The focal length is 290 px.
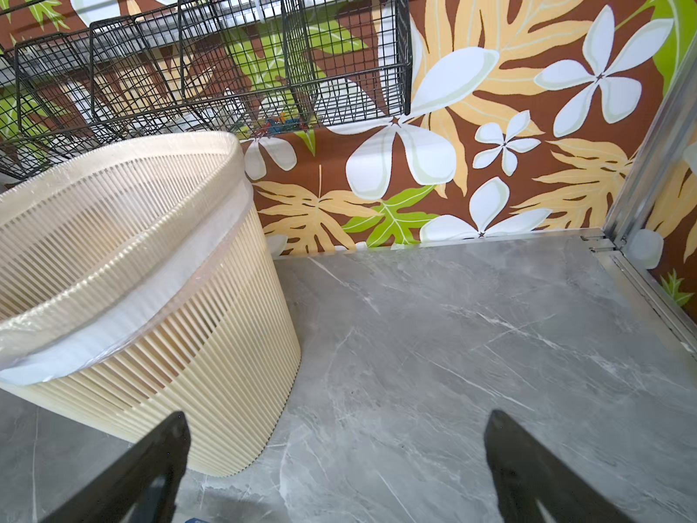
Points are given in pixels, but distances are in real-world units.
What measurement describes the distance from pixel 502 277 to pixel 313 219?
0.351 meters

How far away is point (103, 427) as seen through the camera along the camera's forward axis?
22.1 centimetres

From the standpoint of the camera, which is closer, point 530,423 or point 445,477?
point 445,477

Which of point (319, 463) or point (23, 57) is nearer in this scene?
point (319, 463)

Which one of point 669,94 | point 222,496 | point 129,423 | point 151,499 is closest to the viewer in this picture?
point 151,499

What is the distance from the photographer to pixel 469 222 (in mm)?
572

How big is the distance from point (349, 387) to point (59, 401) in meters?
0.298

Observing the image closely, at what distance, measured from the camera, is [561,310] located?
0.435 meters

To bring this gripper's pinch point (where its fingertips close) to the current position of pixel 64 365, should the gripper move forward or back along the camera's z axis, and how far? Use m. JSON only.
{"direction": "forward", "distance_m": 0.064}

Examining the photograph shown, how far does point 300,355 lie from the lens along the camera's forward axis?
43.9 cm

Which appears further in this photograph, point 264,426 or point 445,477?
point 264,426

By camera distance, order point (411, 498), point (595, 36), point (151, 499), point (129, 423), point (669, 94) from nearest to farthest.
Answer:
1. point (151, 499)
2. point (129, 423)
3. point (411, 498)
4. point (595, 36)
5. point (669, 94)

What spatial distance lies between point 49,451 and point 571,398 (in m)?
0.692

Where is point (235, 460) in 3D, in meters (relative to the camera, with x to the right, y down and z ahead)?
(-0.129, 0.210, 0.325)

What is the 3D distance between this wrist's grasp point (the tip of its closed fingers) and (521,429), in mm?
54

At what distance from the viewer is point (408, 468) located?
0.328 metres

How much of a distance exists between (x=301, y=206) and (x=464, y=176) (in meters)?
0.298

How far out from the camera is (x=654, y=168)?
0.466 meters

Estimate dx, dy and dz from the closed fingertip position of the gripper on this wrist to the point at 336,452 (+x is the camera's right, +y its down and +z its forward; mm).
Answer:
(-9, 161, 254)

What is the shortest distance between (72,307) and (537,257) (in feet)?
1.927

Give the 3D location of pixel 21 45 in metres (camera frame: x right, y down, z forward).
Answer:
(-0.450, -0.279, 0.379)

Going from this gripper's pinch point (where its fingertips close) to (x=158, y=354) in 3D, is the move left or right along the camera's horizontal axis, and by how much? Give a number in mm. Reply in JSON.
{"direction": "left", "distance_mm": 127}

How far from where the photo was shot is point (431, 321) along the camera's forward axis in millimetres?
455

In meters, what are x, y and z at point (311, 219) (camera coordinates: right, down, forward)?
(-0.077, -0.080, 0.589)

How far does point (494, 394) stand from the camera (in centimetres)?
36.9

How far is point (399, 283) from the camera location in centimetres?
51.7

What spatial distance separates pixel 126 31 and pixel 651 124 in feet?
2.437
